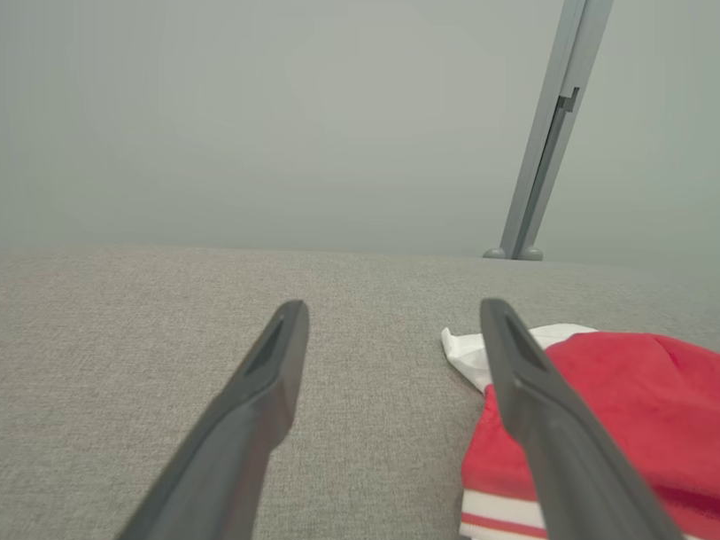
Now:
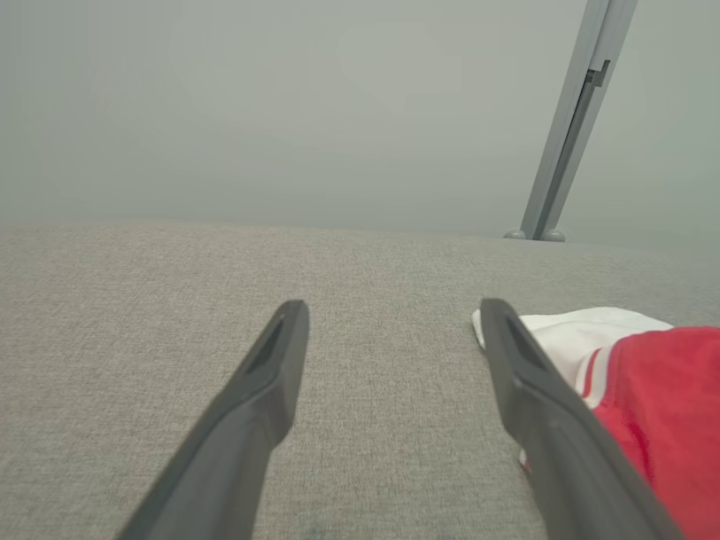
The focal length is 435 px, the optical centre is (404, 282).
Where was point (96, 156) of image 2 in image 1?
[88, 182]
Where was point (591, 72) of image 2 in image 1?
[561, 98]
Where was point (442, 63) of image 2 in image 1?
[420, 92]
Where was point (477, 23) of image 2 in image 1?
[453, 55]
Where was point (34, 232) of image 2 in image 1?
[31, 259]
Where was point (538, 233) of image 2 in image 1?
[516, 251]
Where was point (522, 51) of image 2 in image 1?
[495, 80]
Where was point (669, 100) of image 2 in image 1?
[637, 124]
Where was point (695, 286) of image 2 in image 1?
[654, 302]
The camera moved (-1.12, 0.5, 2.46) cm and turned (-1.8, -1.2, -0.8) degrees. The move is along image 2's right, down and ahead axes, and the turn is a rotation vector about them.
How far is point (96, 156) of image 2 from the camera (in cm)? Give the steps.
Match in image 1: (88, 182)
Lens distortion: too large to triangulate
Depth by eye: about 58.9 cm
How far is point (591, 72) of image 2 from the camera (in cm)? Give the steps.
Match in image 1: (561, 98)
Lens distortion: small
Without the rotation = (561, 98) rotated by (1.8, 1.2, 0.8) degrees = (576, 82)
Shift in x = 576 - 591 = -15 px
Pixels from centre = 576 - 404 = 172 px
Depth = (focal length * move right - pixels from centre * move ahead) / shift = (435 * (-1.12) - 172 * 2.46) / (-15) = (-487.2 - 423.12) / (-15) = -910.32 / (-15) = 60.7 cm
